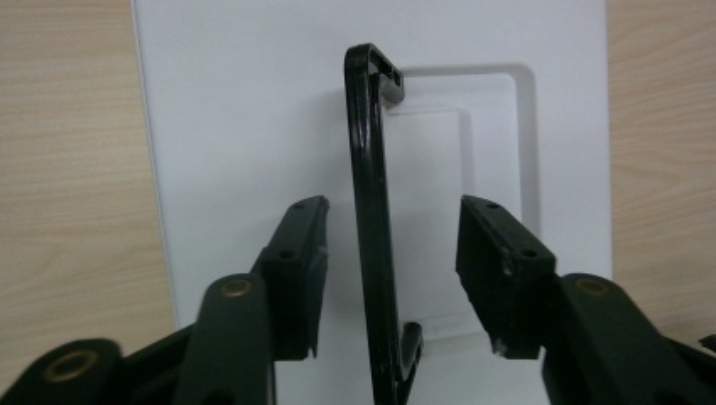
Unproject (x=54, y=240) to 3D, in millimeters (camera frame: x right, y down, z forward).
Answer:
(-211, 26, 253)

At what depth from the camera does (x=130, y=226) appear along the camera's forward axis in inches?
10.19

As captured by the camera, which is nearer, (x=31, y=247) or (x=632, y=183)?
(x=31, y=247)

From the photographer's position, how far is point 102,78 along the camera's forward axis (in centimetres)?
24.6

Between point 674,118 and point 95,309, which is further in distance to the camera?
point 674,118

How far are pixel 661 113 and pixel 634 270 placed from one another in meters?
0.138

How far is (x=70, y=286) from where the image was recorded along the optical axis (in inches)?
10.15

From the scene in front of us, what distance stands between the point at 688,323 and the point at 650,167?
0.501 feet

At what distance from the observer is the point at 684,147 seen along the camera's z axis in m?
0.317

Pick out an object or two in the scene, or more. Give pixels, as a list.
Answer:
- slim black carrying handle [372,228]

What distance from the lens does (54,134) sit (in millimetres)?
245

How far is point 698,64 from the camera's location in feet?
1.015

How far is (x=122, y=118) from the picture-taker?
0.250 meters

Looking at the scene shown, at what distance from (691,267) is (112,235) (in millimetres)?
485

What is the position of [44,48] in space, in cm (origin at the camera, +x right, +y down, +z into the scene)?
(-20.6, -10.2, 23.9)

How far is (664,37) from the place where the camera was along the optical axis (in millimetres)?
302

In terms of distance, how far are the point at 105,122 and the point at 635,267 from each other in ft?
1.447
